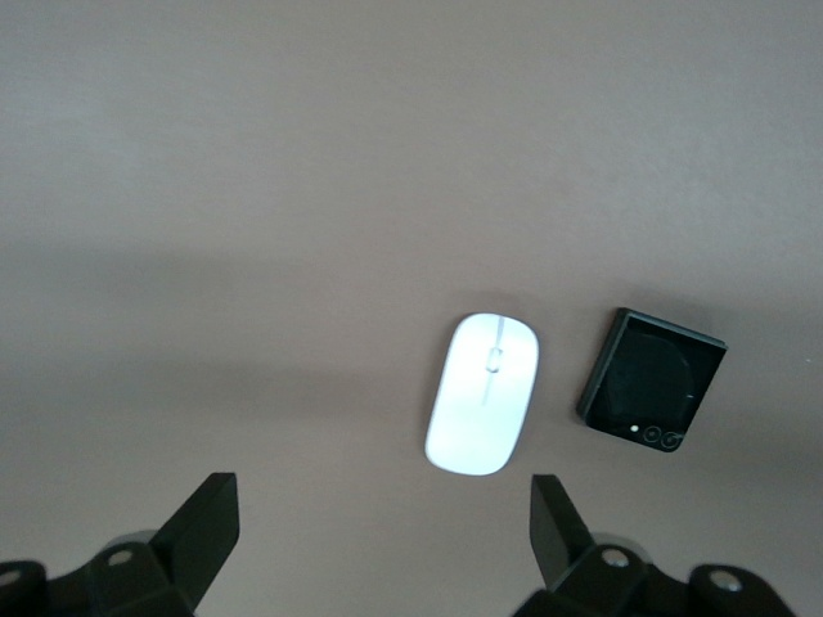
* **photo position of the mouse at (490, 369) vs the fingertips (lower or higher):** higher
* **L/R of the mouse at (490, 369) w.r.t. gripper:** right
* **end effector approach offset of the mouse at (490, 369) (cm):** 15.4
